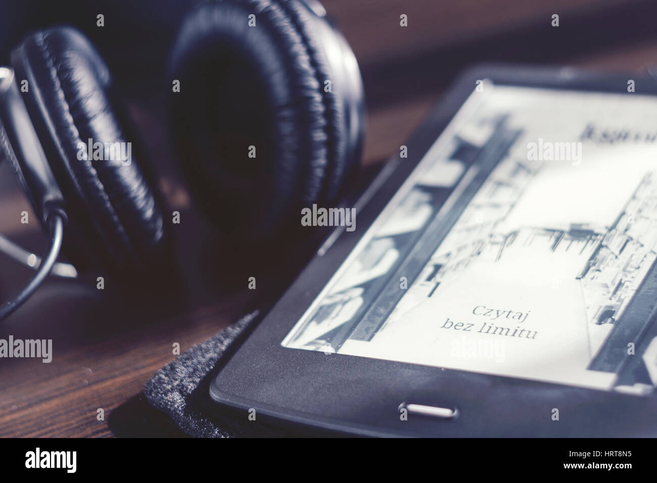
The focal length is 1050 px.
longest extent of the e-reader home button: 0.6in
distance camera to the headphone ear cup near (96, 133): 12.9in
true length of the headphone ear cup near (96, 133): 3.2in
